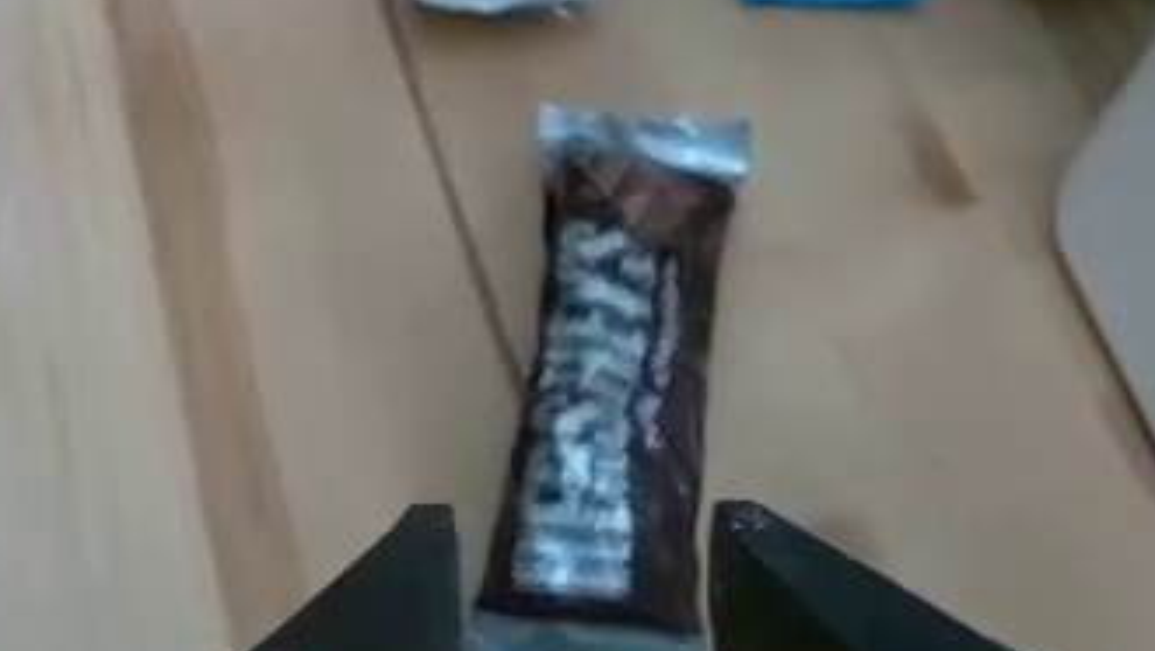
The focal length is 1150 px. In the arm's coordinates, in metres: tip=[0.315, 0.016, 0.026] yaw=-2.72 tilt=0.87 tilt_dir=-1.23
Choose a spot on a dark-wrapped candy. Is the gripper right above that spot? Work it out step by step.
Dark-wrapped candy: pixel (603, 414)
Going straight down, the gripper lands at: (575, 645)
Error right in the picture ≈ 0.004 m
Error up in the picture ≈ 0.028 m
Picture right, in the arm's axes = (cos(yaw), sin(yaw)) = (cos(-2.72), sin(-2.72)) = (-0.912, -0.409)
Picture up, in the arm's axes = (-sin(yaw), cos(yaw)) = (0.409, -0.912)
Move = error right × picture right + error up × picture up = 0.004 × (-0.912, -0.409) + 0.028 × (0.409, -0.912) = (0.008, -0.027) m
New position = tip + move = (0.315, 0.016) + (0.008, -0.027) = (0.323, -0.011) m
Length of the move = √(0.008² + (-0.027)²) = 0.028 m
Lined up (within 0.02 m)? 0.028 ≥ 0.02, so no
